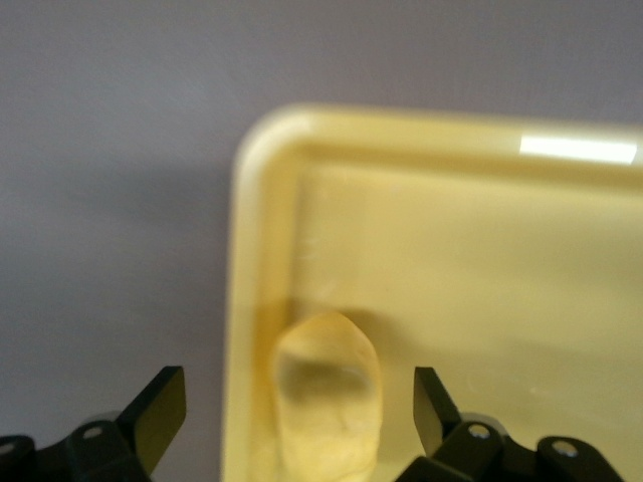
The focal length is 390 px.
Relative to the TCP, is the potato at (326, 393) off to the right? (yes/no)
Yes.
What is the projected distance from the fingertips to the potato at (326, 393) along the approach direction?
3.5 centimetres.
